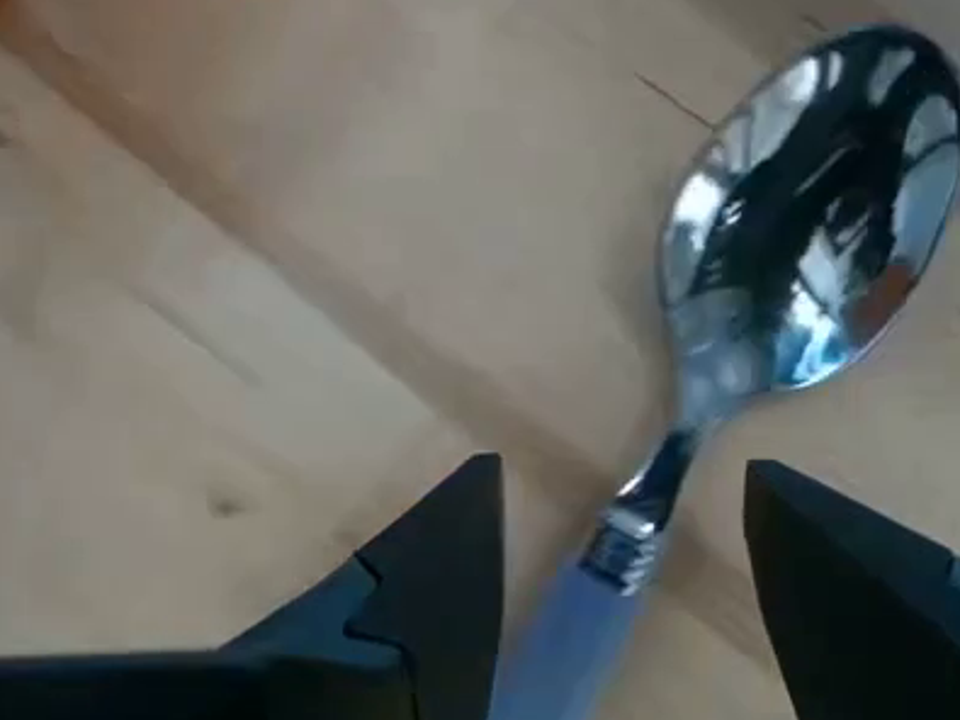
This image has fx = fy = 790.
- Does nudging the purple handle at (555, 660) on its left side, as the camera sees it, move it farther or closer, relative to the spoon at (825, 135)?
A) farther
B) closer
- B) closer
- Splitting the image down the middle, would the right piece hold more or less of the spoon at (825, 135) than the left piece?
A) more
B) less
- A) more
